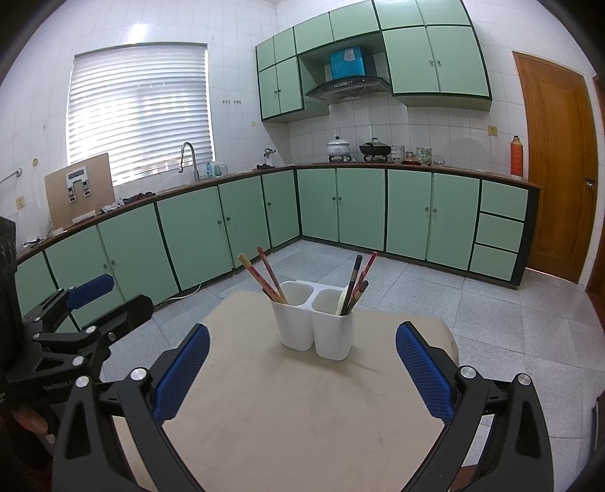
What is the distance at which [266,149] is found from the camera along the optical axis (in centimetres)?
243.1

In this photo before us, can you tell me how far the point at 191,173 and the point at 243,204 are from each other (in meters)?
0.686

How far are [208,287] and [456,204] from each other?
6.468 ft

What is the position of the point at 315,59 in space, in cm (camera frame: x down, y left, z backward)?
(-211.0, -13.5, -180.2)

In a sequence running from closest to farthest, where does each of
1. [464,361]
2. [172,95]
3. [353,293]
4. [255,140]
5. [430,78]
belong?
[353,293]
[464,361]
[430,78]
[172,95]
[255,140]

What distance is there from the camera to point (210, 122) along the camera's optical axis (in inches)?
75.19

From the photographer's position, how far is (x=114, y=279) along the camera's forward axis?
3.767 ft

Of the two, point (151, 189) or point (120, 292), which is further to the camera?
point (151, 189)

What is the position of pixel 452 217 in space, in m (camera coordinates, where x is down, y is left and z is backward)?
(-0.291, -1.080, -1.401)

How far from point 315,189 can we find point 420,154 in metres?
1.035

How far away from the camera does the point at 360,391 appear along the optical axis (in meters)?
0.336

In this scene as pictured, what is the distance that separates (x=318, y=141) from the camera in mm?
2514

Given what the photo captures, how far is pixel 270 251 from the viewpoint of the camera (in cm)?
221.9

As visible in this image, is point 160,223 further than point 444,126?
No

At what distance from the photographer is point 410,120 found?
174.9cm

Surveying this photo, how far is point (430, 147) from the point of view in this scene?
5.677ft

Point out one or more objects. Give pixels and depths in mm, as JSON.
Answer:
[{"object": "beige table", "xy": [295, 416], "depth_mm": 305}, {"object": "white two-cup utensil holder", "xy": [314, 321], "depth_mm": 383}]

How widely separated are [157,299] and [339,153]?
6.636ft
